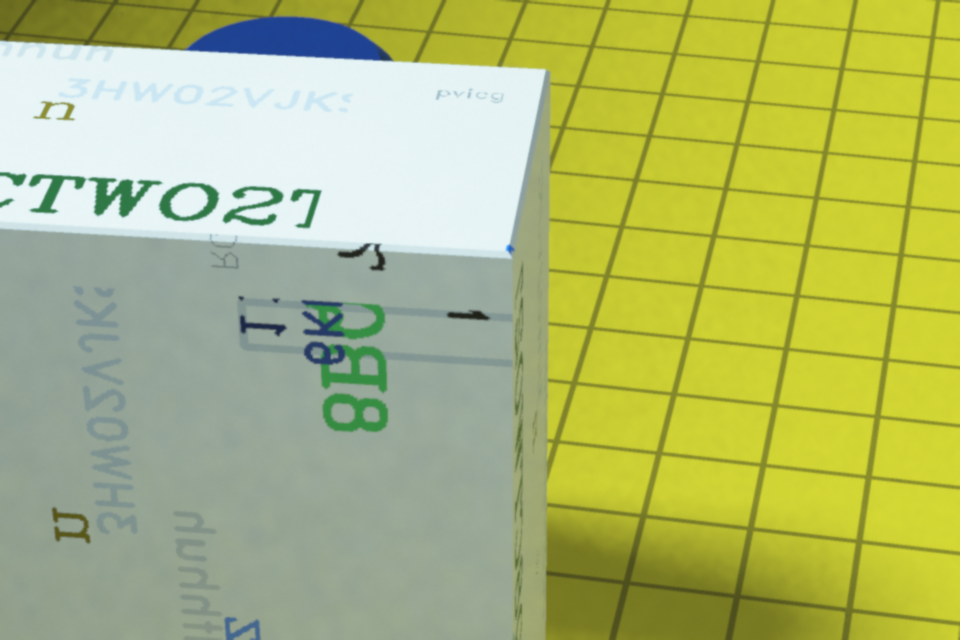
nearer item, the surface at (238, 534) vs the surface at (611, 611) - The surface at (238, 534)
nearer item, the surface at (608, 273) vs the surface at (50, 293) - The surface at (50, 293)
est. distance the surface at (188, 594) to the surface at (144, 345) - 0.051 meters
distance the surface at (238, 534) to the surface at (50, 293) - 0.054 meters
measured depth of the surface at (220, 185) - 0.446 meters
